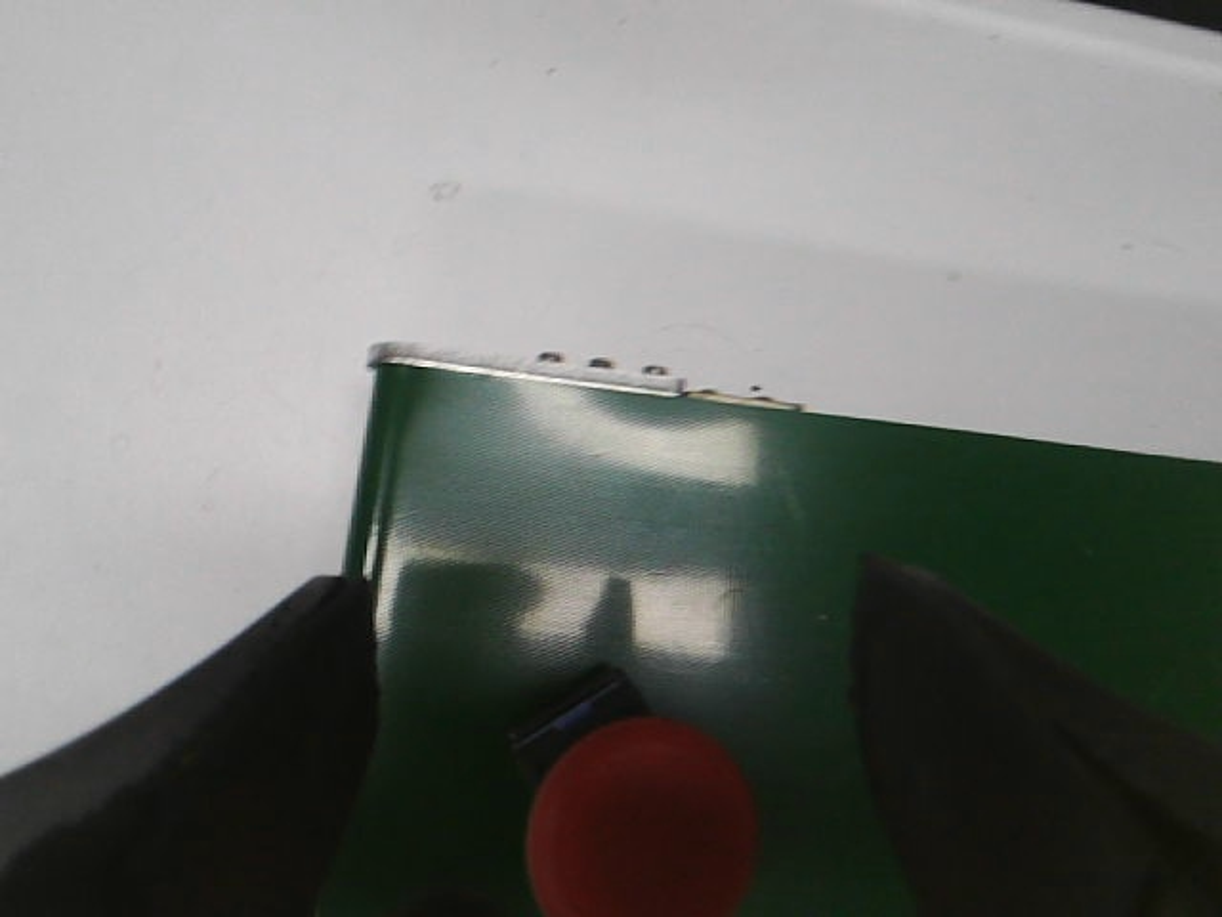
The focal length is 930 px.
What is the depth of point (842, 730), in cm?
23.4
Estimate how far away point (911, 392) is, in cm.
32.2
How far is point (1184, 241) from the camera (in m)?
0.345
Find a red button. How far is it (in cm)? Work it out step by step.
Location: (642, 830)
Edges: (531, 816), (755, 816)
Size in pixels = 755 − 531 = 224 px
True size ≈ 4.1 cm
Distance = focal length × true size / size in pixels = 930 × 4.1 / 224 = 17.0 cm
